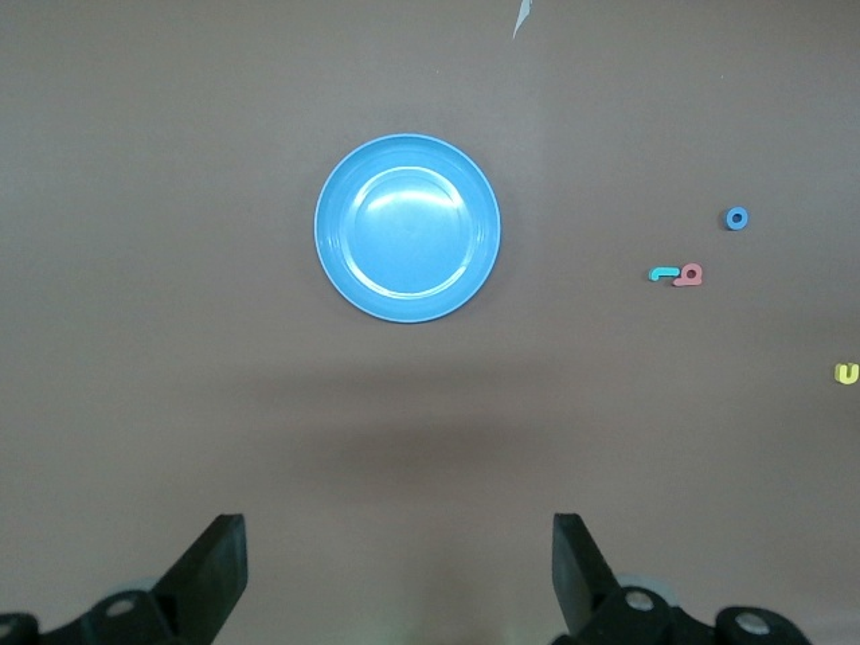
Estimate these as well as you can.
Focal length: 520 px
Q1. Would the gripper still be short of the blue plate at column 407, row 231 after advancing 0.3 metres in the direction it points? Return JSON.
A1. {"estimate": true}

